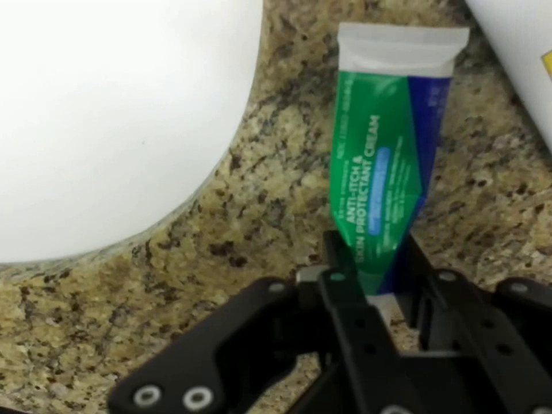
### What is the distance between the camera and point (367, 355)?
Close to 8.6 cm.

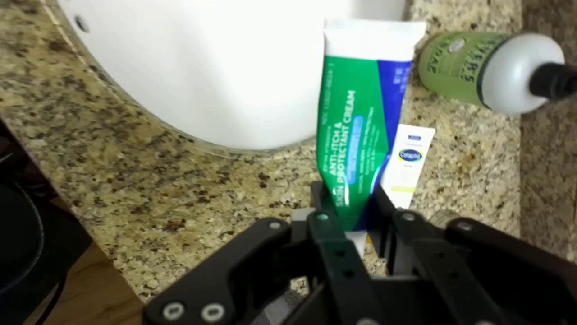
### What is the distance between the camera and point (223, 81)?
Close to 34.0 cm.

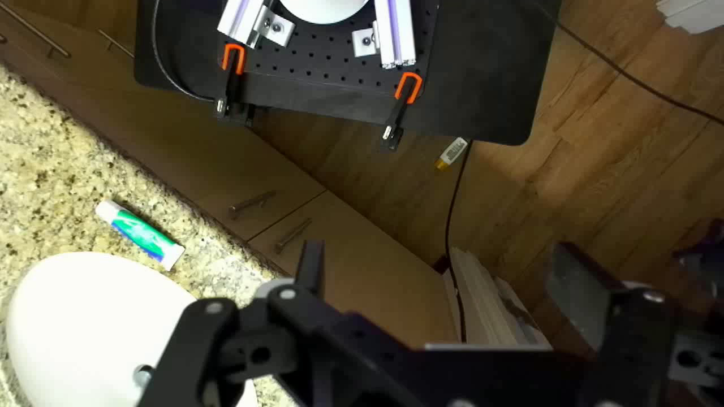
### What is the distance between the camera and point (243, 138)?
Close to 117.7 cm.

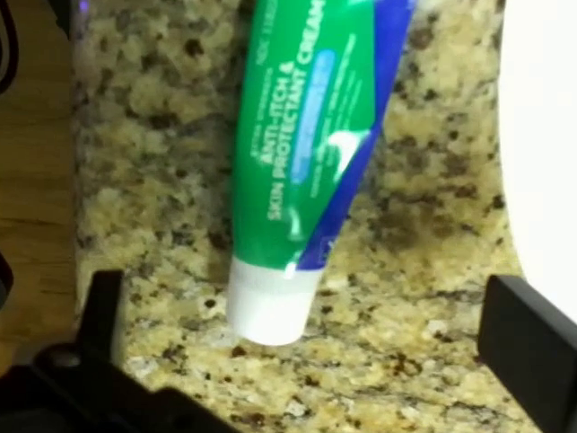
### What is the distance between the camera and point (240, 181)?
Close to 16.8 cm.

